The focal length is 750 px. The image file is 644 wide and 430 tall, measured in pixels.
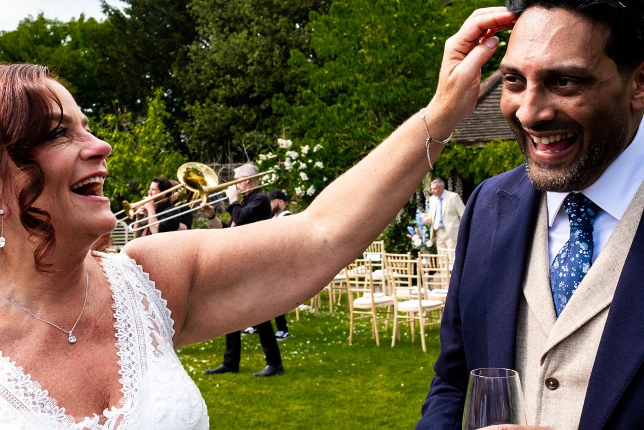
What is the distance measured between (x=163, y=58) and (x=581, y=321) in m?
35.1

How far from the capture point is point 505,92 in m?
2.34

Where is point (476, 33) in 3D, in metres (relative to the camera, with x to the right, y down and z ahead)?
(0.48, -0.56, 2.32)

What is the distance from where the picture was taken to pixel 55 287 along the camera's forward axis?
8.22ft

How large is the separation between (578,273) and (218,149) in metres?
31.5

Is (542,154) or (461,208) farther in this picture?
(461,208)

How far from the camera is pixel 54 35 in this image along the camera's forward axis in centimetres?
5123

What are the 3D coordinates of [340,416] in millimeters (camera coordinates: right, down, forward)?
(202, 2221, 8294)

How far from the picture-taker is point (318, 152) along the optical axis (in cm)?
1643

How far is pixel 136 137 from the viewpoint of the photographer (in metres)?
30.8

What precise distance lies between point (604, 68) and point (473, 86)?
391 mm

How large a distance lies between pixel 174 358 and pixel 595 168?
1.54 m

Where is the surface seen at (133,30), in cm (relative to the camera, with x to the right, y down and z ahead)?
(-933, -912, 3664)

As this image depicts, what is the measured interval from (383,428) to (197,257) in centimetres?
561

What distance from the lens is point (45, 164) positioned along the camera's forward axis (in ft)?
7.70

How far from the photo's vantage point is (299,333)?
13346mm

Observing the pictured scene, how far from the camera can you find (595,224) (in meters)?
2.35

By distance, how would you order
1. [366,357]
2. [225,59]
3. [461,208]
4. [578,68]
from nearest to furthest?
[578,68] → [366,357] → [461,208] → [225,59]

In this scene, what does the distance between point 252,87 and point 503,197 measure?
29412 mm

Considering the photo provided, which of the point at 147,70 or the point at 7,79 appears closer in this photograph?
the point at 7,79

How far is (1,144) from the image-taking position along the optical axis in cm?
233

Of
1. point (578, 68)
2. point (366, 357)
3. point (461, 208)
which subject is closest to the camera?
point (578, 68)

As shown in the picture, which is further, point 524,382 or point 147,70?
point 147,70
